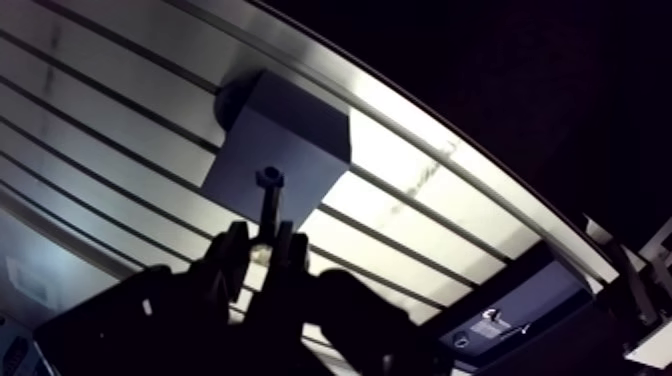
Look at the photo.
(1) How far from the camera would you say point (19, 316) is, in metres? Tell me briefly.
Solution: Point (19, 316) has a depth from the camera of 0.520 m.
(2) Which one is less deep in the scene, point (63, 305) or point (78, 18)? Tell me briefly.
Solution: Of point (63, 305) and point (78, 18), nearest the camera position is point (78, 18).
(3) Can you tell how far point (203, 213) is from the camera, in metres? Tell me briefly.
Solution: Measured from the camera, point (203, 213) is 0.357 m away.
